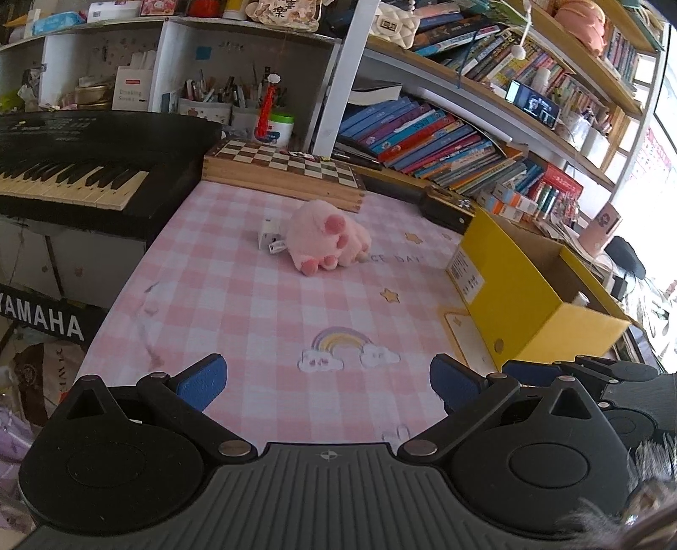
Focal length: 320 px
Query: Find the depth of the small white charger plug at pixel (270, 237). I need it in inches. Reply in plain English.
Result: Depth: 14.8 inches.
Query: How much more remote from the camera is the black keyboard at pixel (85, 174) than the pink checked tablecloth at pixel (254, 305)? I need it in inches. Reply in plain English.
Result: 3.1 inches, approximately.
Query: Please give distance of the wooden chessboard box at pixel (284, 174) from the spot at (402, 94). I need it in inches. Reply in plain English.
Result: It comes to 15.5 inches.
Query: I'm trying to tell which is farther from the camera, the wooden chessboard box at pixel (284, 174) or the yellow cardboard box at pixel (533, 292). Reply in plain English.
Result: The wooden chessboard box, I'd say.
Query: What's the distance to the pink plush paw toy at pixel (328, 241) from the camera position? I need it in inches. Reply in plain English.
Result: 13.7 inches from the camera.
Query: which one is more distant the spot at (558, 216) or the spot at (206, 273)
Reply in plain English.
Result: The spot at (558, 216) is farther.
